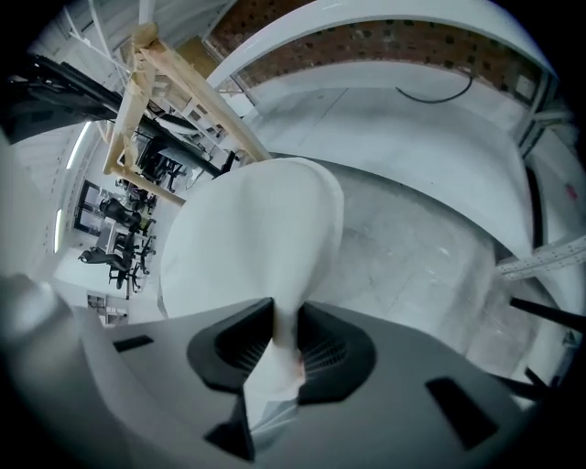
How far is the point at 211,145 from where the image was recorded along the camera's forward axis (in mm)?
1772

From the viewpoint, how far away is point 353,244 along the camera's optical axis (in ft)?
1.663

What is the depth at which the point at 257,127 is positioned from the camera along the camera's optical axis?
31.86 inches

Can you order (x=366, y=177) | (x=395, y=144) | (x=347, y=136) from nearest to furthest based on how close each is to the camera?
(x=395, y=144)
(x=347, y=136)
(x=366, y=177)

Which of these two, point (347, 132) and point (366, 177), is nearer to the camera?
point (347, 132)

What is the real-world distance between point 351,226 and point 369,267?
0.173 metres

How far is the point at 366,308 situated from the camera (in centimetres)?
42.2

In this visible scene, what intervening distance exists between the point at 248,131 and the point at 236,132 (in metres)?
0.020

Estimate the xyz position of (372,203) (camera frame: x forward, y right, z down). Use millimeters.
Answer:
(512, 352, -127)

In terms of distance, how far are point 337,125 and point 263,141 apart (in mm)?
424

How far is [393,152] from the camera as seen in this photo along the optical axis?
358 millimetres

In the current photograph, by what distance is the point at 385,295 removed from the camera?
404mm

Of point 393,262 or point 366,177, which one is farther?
point 366,177

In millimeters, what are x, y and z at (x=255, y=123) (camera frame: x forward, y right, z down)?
(860, -241, -836)

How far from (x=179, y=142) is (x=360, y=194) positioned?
0.898m

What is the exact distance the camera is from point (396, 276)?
0.403 metres

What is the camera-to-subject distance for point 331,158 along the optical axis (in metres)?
0.470
